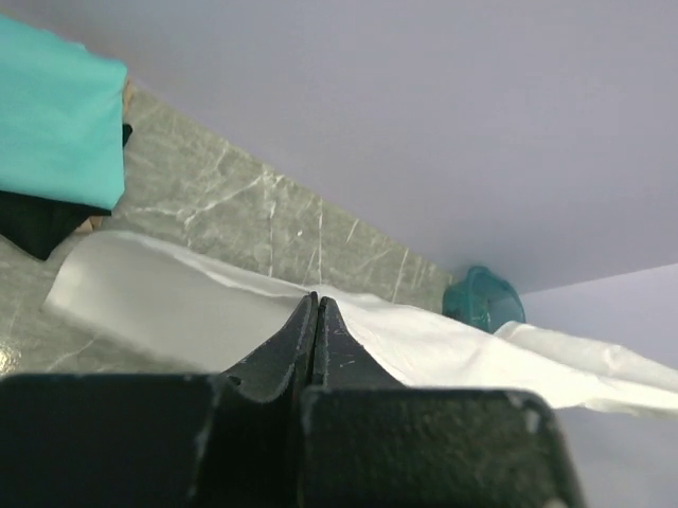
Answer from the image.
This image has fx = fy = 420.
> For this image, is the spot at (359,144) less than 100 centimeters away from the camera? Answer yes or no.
yes
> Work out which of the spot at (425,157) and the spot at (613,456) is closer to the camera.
the spot at (425,157)
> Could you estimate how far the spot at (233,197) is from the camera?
63 centimeters
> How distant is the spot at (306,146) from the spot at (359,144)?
8 centimeters
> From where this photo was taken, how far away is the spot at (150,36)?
50 centimeters
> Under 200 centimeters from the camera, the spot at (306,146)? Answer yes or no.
yes
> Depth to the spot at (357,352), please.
9 centimeters
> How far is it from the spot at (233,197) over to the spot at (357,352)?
57 centimeters
